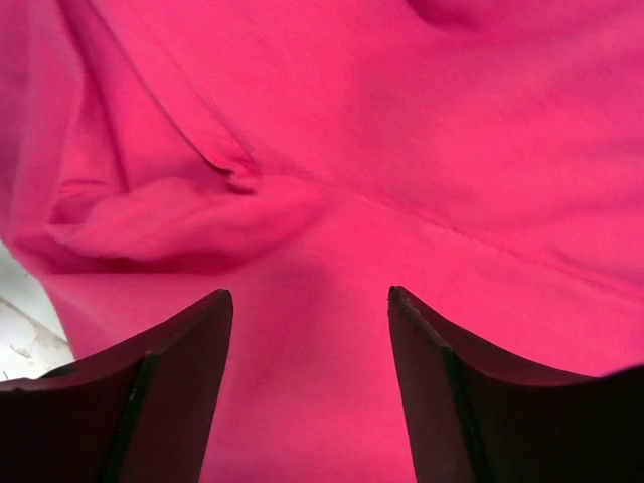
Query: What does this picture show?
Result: A bright pinkish-red piece of fabric with folds and a seam fills most of the view, with two dark gripper fingers at the bottom and a bit of a pale surface at the left edge.
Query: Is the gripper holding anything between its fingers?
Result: Nothing that can be seen; the fingers are open.
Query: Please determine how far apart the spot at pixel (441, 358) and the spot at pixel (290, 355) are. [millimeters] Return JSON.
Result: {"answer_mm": 182}
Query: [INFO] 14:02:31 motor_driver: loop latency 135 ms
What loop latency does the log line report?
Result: 135 ms
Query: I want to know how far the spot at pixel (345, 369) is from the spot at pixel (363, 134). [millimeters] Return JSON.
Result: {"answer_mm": 148}
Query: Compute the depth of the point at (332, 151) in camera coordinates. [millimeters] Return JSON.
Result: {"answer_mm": 234}
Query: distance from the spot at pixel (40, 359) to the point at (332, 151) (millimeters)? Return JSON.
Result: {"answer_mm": 279}
